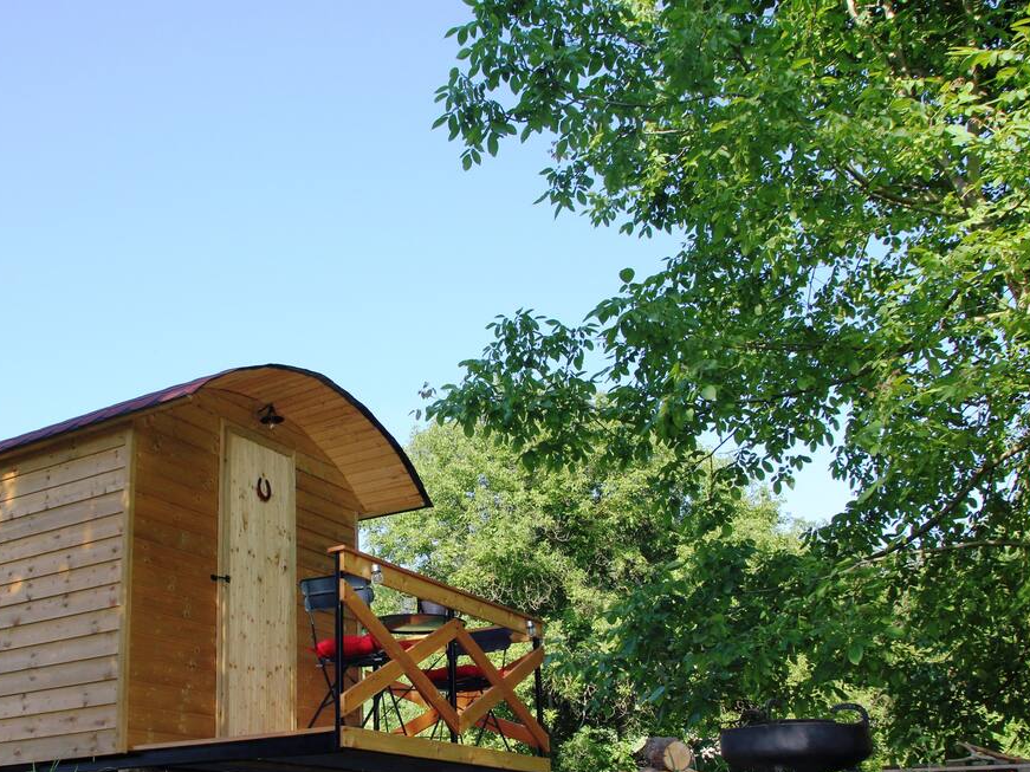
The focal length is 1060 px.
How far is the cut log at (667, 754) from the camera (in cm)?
581.6
